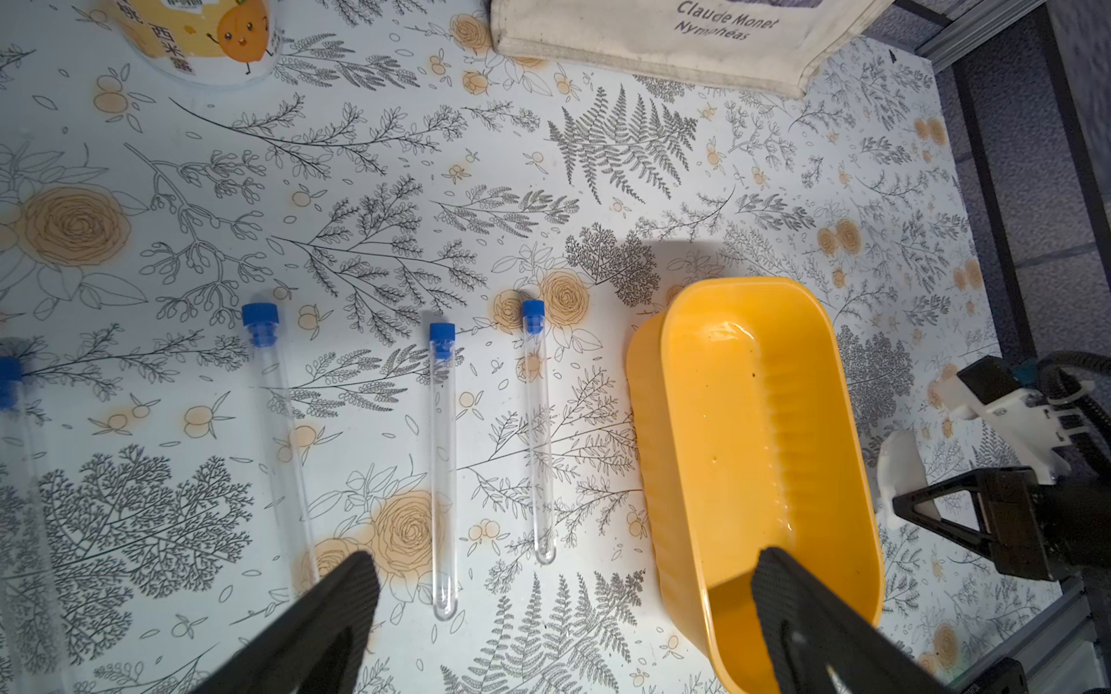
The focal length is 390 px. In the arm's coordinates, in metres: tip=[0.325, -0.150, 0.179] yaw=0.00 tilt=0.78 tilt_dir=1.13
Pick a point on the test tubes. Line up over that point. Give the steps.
Test tubes: pixel (443, 469)
Where the gripper would land: (459, 489)
Error right in the image ≈ -0.010 m
Error up in the image ≈ 0.011 m
Image right, in the arm's axes = (cos(yaw), sin(yaw)) = (cos(0.00), sin(0.00)) = (1.000, 0.000)
Image up, in the arm's axes = (-sin(yaw), cos(yaw)) = (0.000, 1.000)
Move = error right × image right + error up × image up = -0.010 × (1.000, 0.000) + 0.011 × (0.000, 1.000) = (-0.010, 0.011) m
New position = tip + move = (0.325, -0.150) + (-0.010, 0.011) = (0.315, -0.139) m
Length of the move = √((-0.010)² + 0.011²) = 0.015 m
Already lined up (within 0.02 m)? 0.015 < 0.02, so yes
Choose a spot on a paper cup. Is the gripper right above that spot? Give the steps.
Paper cup: pixel (199, 36)
Where the gripper would land: (459, 489)
Error right in the image ≈ -0.145 m
Error up in the image ≈ 0.212 m
Image right, in the arm's axes = (cos(yaw), sin(yaw)) = (cos(0.00), sin(0.00)) = (1.000, 0.000)
Image up, in the arm's axes = (-sin(yaw), cos(yaw)) = (0.000, 1.000)
Move = error right × image right + error up × image up = -0.145 × (1.000, 0.000) + 0.212 × (0.000, 1.000) = (-0.145, 0.212) m
New position = tip + move = (0.325, -0.150) + (-0.145, 0.212) = (0.180, 0.062) m
Length of the move = √((-0.145)² + 0.212²) = 0.257 m
Lined up (within 0.02 m)? 0.257 ≥ 0.02, so no
